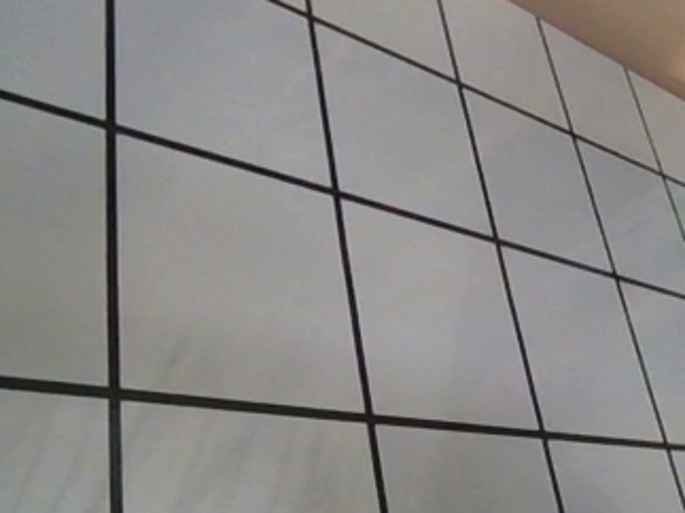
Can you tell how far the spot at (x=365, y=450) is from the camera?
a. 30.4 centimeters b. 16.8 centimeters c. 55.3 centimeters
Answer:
a
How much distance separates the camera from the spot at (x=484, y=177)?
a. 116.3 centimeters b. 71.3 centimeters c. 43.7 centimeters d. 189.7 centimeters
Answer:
c
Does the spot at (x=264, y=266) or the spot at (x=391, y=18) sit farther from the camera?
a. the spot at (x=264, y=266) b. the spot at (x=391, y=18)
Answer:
b
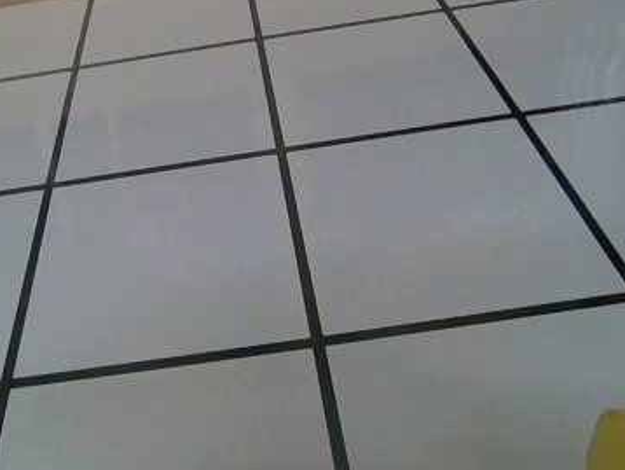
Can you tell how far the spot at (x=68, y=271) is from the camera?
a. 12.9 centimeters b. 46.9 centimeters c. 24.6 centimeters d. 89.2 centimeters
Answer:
c
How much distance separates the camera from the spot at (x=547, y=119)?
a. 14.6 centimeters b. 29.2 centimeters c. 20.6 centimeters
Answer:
b
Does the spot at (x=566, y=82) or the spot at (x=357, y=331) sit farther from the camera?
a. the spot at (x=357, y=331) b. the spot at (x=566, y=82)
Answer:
b
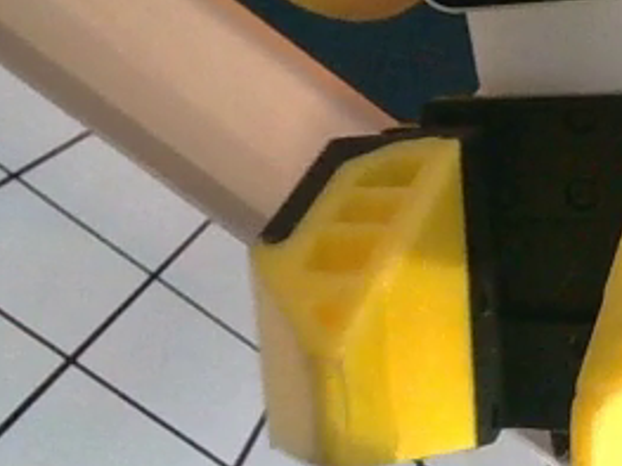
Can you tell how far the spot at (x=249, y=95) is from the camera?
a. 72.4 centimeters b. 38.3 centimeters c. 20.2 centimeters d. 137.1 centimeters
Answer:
a
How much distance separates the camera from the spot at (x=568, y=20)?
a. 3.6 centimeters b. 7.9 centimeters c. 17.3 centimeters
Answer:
c
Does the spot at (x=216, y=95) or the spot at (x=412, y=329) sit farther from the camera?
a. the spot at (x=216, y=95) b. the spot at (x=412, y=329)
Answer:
a
